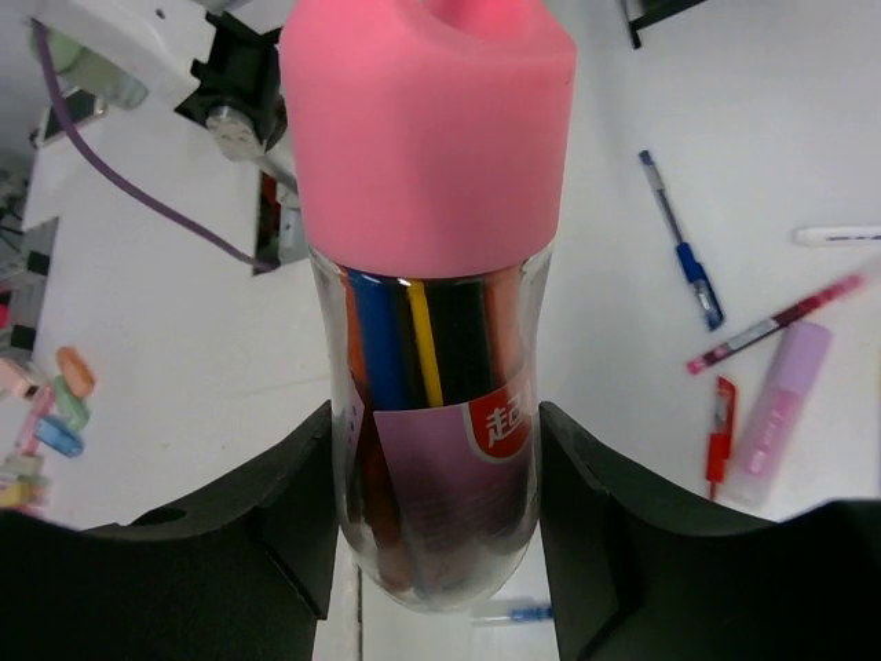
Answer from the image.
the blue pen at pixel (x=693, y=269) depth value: 369 mm
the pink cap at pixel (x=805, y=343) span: 44 mm
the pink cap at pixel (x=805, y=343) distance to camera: 321 mm
